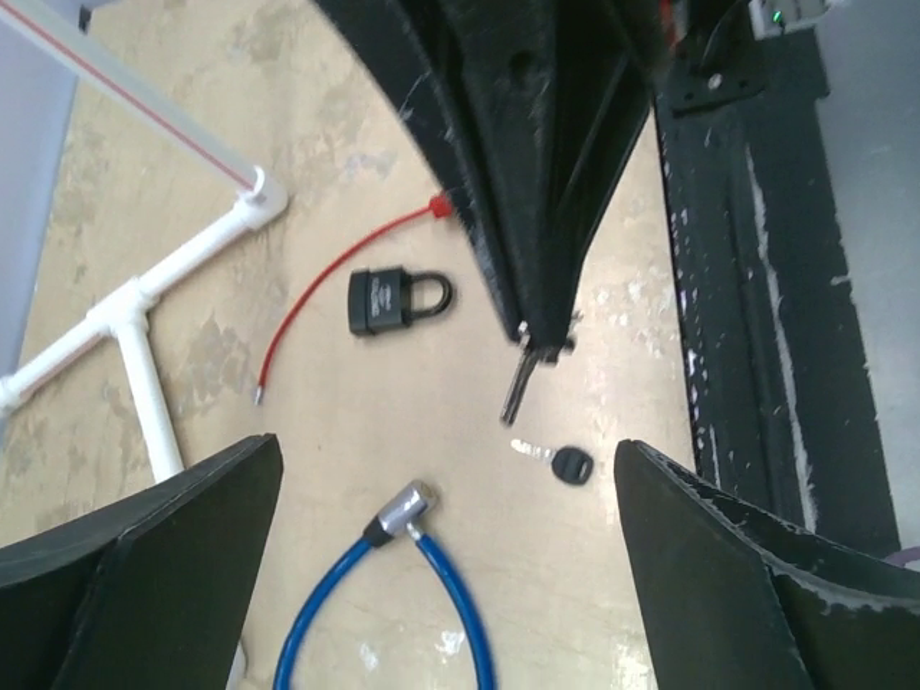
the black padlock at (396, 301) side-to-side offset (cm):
left 5.9
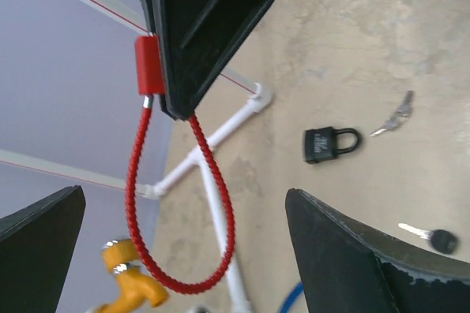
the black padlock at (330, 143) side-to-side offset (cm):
right 20.9
